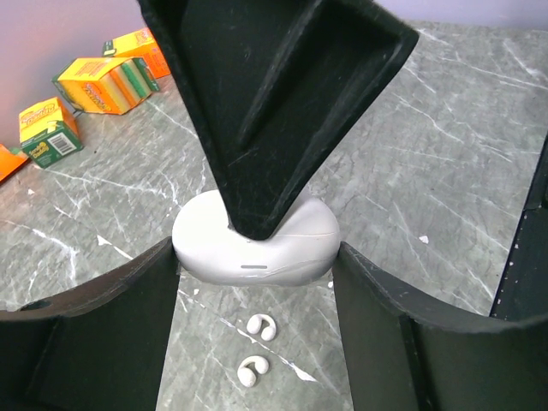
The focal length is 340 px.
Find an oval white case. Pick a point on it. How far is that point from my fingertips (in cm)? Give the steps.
Where the fingertips would meet: at (259, 247), depth: about 14.9 cm
Oval white case: at (252, 248), depth: about 12.6 cm
Ahead = object depth - fingertip depth = 12.6 - 14.9 = -2.3 cm
Right of the fingertips: about -0.2 cm
Down from the fingertips: about -0.2 cm
Distance = sqrt(ahead^2 + right^2 + down^2) = sqrt((-2.3)^2 + (-0.2)^2 + (-0.2)^2) = 2.3 cm
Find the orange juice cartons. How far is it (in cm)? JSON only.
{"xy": [95, 86], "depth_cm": 55.4}
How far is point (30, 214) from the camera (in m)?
0.490
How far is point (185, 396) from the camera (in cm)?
29.8
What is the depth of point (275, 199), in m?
0.112
